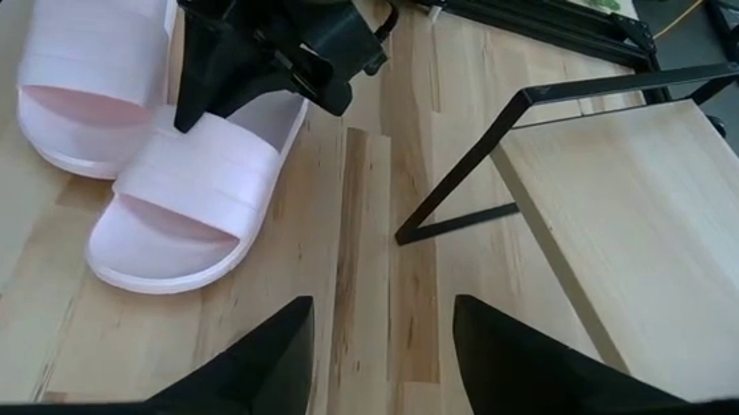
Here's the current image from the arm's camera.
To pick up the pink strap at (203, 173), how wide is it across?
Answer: 90 mm
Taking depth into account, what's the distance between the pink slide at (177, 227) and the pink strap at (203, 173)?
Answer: 47 mm
